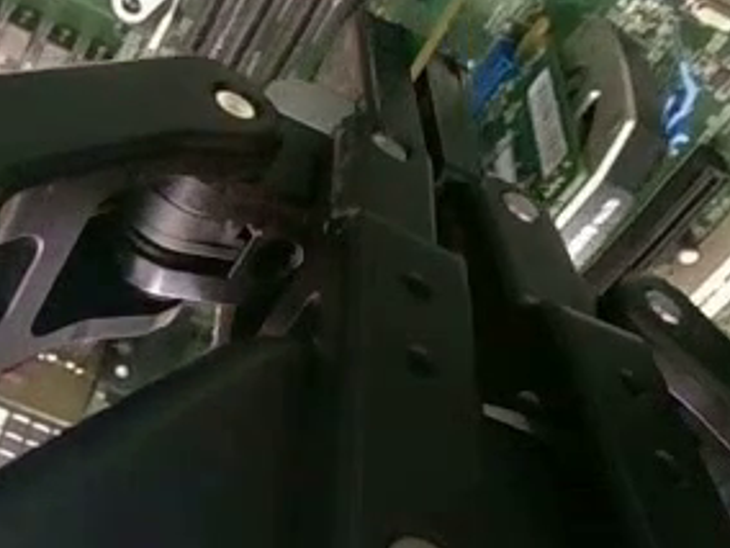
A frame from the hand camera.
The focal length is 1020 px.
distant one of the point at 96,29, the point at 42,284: The point at 96,29.
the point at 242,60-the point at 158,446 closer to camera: The point at 158,446.
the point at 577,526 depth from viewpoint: 3.5 inches.
